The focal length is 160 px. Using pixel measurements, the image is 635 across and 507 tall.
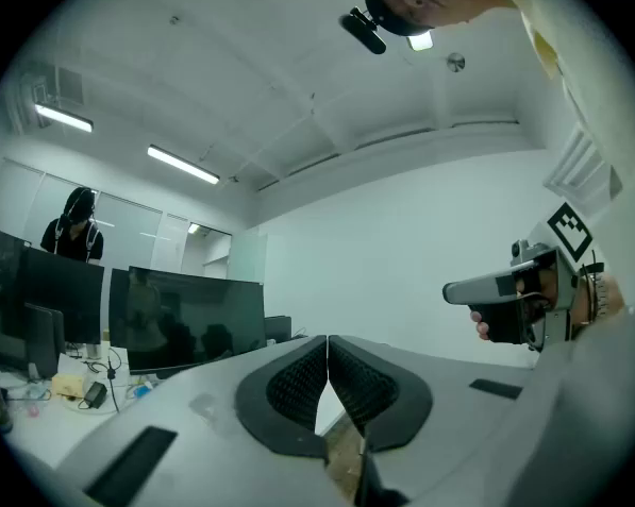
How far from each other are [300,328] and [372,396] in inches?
86.56

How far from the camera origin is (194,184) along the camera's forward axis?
2.500m

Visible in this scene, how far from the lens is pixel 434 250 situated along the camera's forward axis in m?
1.370

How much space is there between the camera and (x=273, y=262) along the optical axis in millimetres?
2610

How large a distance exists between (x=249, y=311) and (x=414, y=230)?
1660mm

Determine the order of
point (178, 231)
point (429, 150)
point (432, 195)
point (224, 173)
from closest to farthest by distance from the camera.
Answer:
point (432, 195)
point (429, 150)
point (178, 231)
point (224, 173)

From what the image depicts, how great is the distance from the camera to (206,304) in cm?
57.1

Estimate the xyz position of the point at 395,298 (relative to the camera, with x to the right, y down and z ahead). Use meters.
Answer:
(0.784, 0.452, 1.489)

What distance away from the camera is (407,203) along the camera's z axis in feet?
5.339

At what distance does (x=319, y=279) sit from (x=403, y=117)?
2.711 metres

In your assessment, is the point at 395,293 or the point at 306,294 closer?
the point at 395,293

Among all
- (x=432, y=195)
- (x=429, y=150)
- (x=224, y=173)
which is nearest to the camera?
(x=432, y=195)

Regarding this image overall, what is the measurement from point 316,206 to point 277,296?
1.500m

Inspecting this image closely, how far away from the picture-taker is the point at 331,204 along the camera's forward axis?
224.5 cm

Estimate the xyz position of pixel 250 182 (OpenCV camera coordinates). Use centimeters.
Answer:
(-162.2, -172.5, 356.4)

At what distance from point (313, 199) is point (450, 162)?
2.057 metres

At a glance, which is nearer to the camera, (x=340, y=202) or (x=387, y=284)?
(x=387, y=284)

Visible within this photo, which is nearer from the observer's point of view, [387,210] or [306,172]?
[387,210]

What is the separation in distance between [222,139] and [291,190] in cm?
152.8

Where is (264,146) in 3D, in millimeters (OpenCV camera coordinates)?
(-743, -1491, 1945)

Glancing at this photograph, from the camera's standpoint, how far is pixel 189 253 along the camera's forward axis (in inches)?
98.74

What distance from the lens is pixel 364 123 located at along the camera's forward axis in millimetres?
2057

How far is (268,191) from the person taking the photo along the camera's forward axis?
3.587 meters
